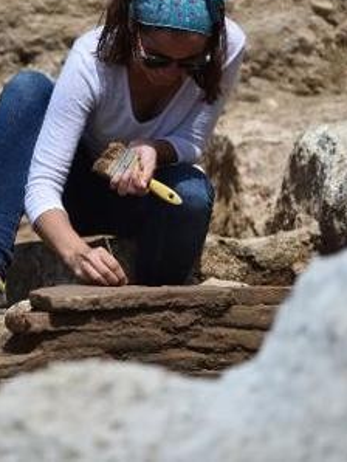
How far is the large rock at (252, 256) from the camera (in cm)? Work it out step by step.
Edges: (202, 255), (316, 255)
Actual size ≈ 31.7 cm
Size in pixels = 316 - 202 = 114 px
Focal length ≈ 2700 px
Depth = focal length * actual size / size in pixels = 2700 * 31.7 / 114 = 750.8 cm
